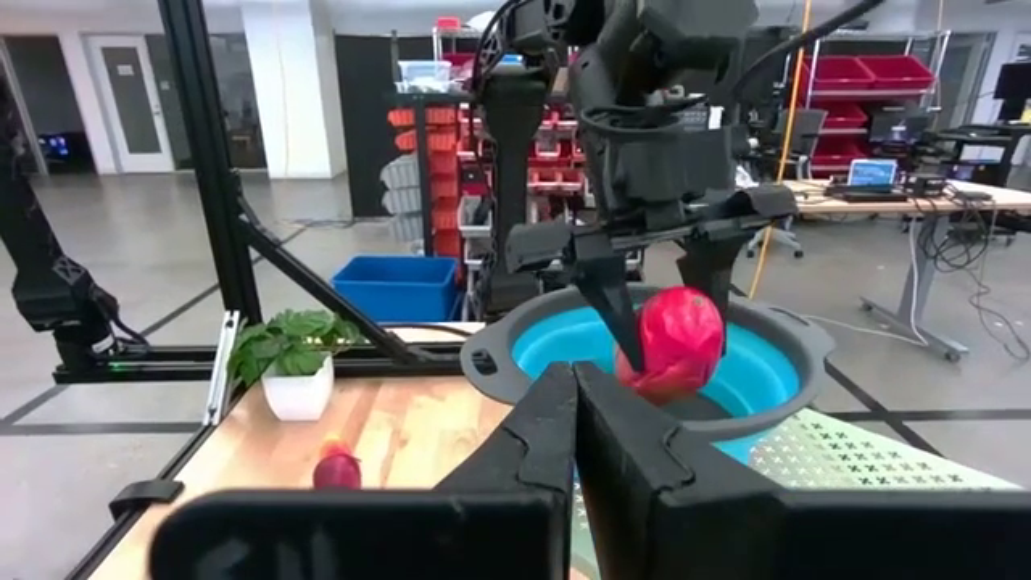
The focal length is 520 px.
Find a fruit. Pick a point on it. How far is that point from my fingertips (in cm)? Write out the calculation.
Where the fingertips would meet: at (568, 380), depth ≈ 10.9 cm
Fruit: at (679, 314), depth ≈ 30.4 cm
Ahead = object depth - fingertip depth = 30.4 - 10.9 = 19.5 cm
Right of the fingertips ≈ 8.3 cm
Down from the fingertips ≈ -0.5 cm
Distance = √(ahead² + right² + down²) = √(19.5² + 8.3² + (-0.5)²) = 21.2 cm
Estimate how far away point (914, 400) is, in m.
2.20
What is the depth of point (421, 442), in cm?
61.0
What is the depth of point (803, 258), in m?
3.97
